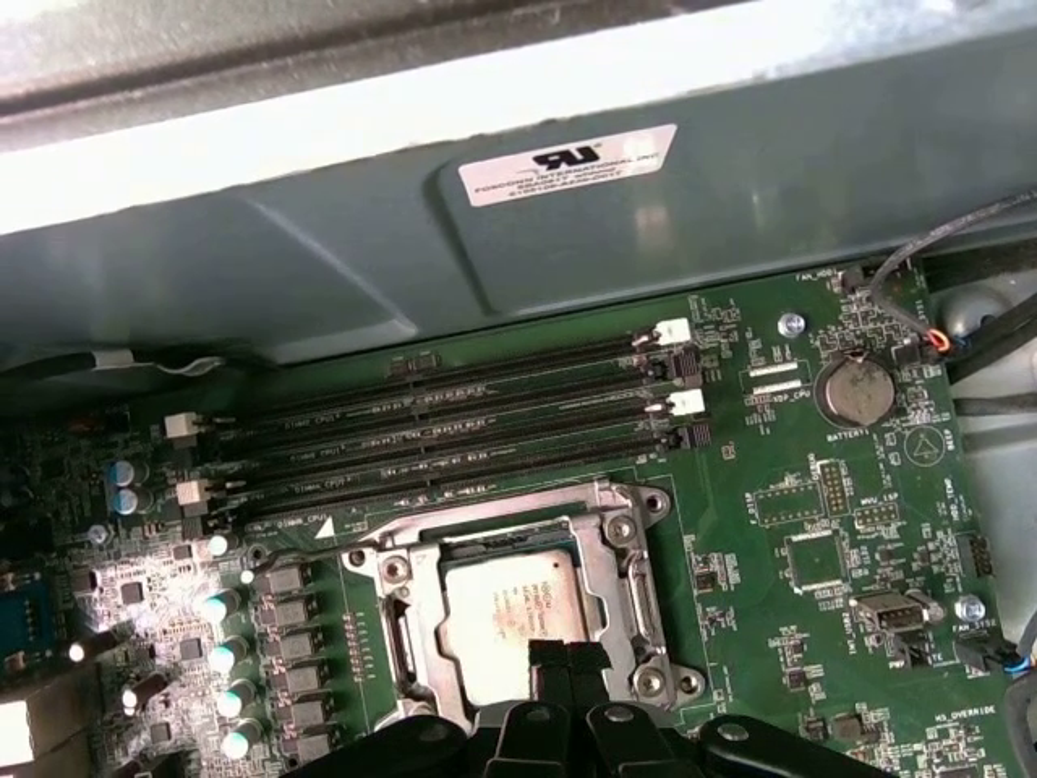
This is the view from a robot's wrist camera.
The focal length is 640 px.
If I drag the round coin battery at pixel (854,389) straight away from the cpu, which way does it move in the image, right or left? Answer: right
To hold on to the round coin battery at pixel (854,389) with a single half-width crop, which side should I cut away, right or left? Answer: left
